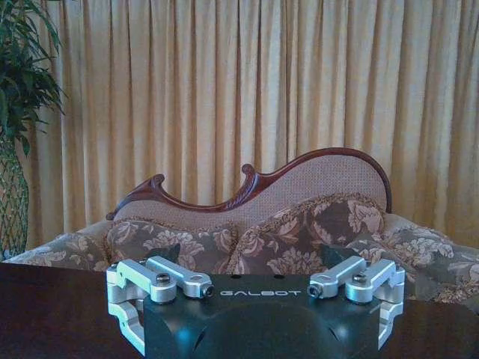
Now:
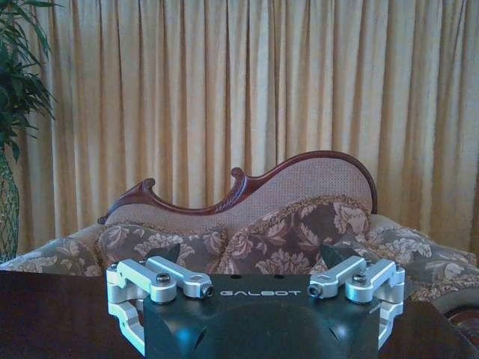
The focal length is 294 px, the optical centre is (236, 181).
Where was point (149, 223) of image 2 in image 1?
[158, 219]
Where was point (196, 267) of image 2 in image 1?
[205, 265]
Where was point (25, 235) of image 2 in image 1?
[34, 230]
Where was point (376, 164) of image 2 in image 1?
[390, 162]
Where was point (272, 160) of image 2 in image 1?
[283, 157]
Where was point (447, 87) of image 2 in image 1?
[466, 83]
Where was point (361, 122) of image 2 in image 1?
[375, 119]
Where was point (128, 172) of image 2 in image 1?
[137, 168]
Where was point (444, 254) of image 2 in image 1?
[467, 255]
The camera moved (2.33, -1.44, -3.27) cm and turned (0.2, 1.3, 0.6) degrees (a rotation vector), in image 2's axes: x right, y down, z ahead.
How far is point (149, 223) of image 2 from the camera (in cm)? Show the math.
Same point in image 1: (158, 219)
Lens distortion: small
Corrected for the turn = (158, 219) rotated by (-0.2, -1.3, -0.6) degrees = (151, 221)
Parallax in x = 151 - 149 = 2 px, too small to triangulate
Depth ≈ 173.1 cm
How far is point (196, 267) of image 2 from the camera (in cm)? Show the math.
Same point in image 1: (205, 265)
Lens distortion: small
Corrected for the turn = (205, 265) rotated by (-0.2, -1.3, -0.6) degrees = (199, 267)
Parallax in x = 199 - 196 = 3 px, too small to triangulate
Depth ≈ 154.2 cm
